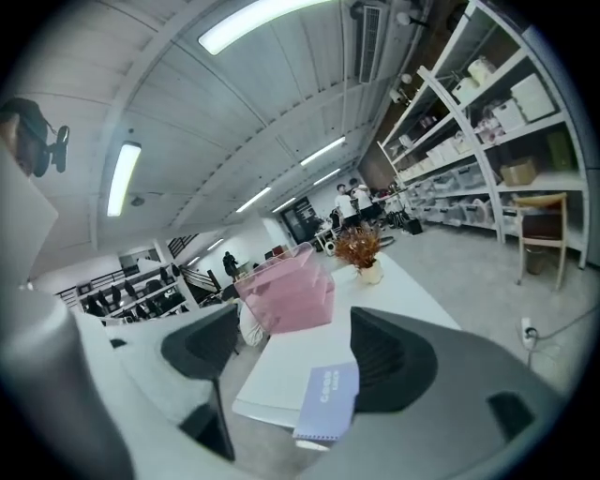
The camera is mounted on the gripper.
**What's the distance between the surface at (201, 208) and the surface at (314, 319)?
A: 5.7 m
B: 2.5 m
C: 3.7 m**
C

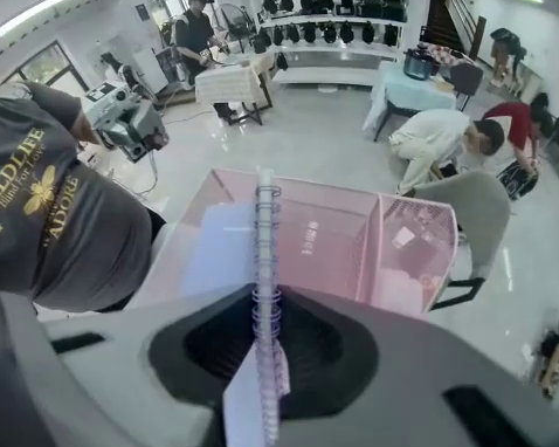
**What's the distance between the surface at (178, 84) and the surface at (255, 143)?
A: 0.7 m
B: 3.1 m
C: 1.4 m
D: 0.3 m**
B

